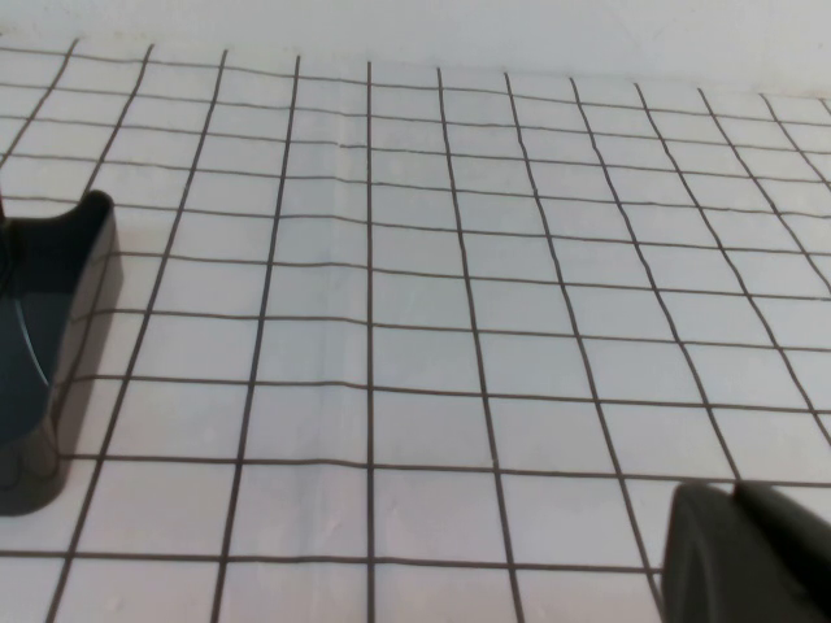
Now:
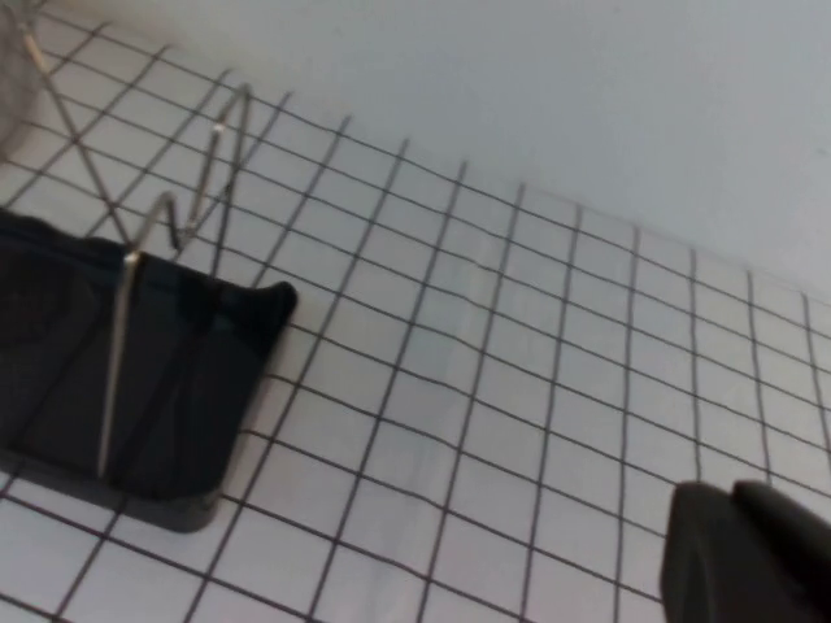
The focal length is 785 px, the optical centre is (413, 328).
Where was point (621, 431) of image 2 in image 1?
[553, 260]
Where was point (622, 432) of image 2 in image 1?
[555, 260]
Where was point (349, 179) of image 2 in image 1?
[166, 100]
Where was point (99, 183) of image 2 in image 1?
out of view
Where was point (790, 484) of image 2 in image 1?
[758, 260]
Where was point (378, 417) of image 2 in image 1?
[260, 319]
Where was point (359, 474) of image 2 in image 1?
[250, 383]
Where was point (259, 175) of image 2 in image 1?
[55, 121]
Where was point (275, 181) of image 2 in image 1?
[76, 121]
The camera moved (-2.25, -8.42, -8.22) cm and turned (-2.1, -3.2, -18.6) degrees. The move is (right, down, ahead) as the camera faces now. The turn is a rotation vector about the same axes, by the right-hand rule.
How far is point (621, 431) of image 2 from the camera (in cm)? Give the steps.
Match in image 1: (553, 260)
Lens distortion: small
With the camera's turn undone = (553, 260) rotated by (2.1, 3.2, 18.6) degrees = (618, 287)
Parallax in y = 287 - 431 = -144 px
Pixels from centre = 287 - 328 = -41 px
Depth = (focal length * move down - pixels from centre * move ahead) / parallax = (785 * (-8.42) - (-41) * (-8.22)) / (-144) = (-6609.7 - 337.02) / (-144) = -6946.72 / (-144) = 48.2 cm
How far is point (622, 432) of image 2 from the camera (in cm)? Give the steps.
Match in image 1: (555, 260)
Lens distortion: small
With the camera's turn undone = (555, 260) rotated by (2.1, 3.2, 18.6) degrees = (620, 287)
Parallax in y = 287 - 432 = -145 px
Pixels from centre = 287 - 328 = -41 px
Depth = (focal length * move down - pixels from centre * move ahead) / parallax = (785 * (-8.42) - (-41) * (-8.22)) / (-145) = (-6609.7 - 337.02) / (-145) = -6946.72 / (-145) = 47.9 cm
